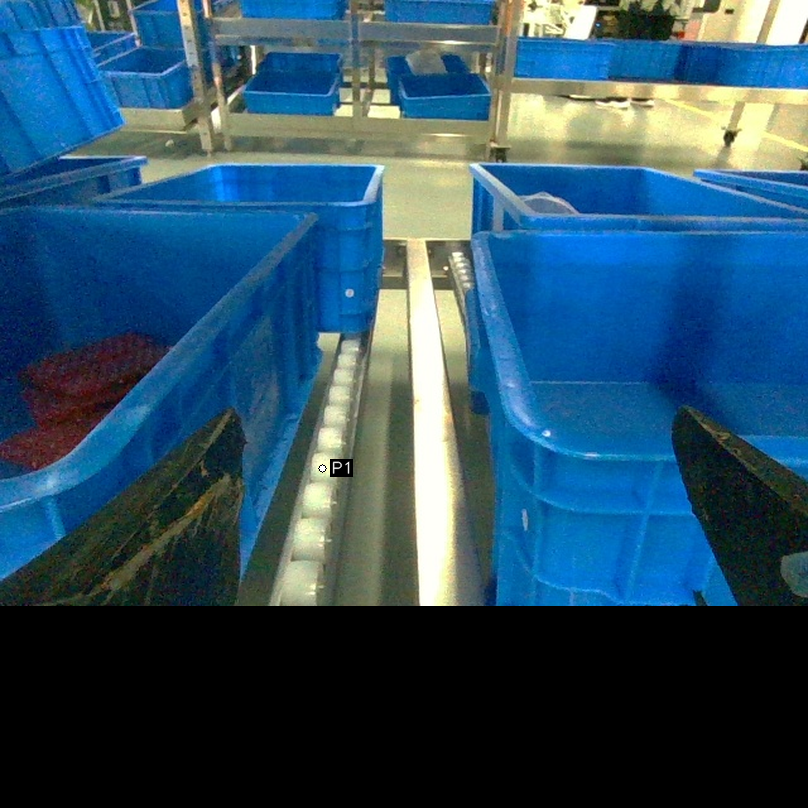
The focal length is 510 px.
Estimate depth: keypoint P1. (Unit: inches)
The depth is 16.7 inches.
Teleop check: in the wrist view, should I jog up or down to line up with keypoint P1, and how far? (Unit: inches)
10.1 inches down relative to the gripper axis.
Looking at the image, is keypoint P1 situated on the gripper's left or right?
Left, no doubt.
